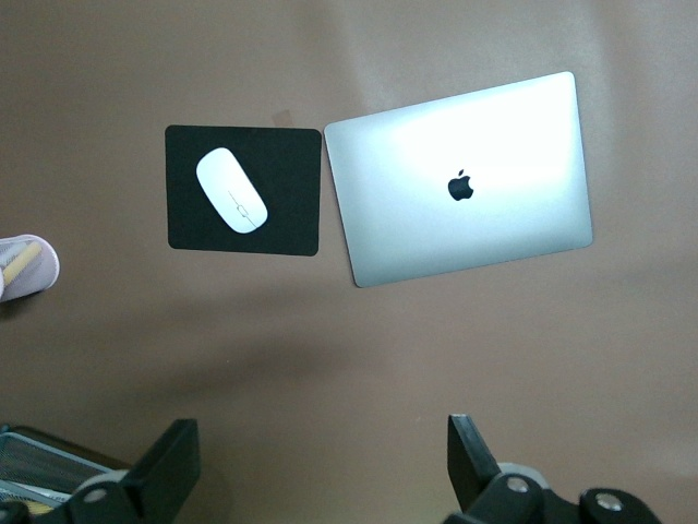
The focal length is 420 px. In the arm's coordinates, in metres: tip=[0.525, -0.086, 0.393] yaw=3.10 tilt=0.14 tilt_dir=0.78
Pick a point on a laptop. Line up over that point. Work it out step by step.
Laptop: at (469, 180)
Going straight down, the gripper lands at: (373, 257)
Offset right in the image ≈ 0.120 m
Offset up in the image ≈ 0.096 m
Image right, in the arm's axes = (cos(yaw), sin(yaw)) = (cos(3.10), sin(3.10)) = (-0.999, 0.042)
Image up, in the arm's axes = (-sin(yaw), cos(yaw)) = (-0.042, -0.999)
Move = offset right * image right + offset up * image up = 0.120 * (-0.999, 0.042) + 0.096 * (-0.042, -0.999) = (-0.124, -0.091) m
Target = tip + move = (0.525, -0.086) + (-0.124, -0.091) = (0.401, -0.177) m
Distance to move = sqrt((-0.124)^2 + (-0.091)^2) = 0.154 m
Already lined up (within 0.02 m)? 0.154 >= 0.02, so no
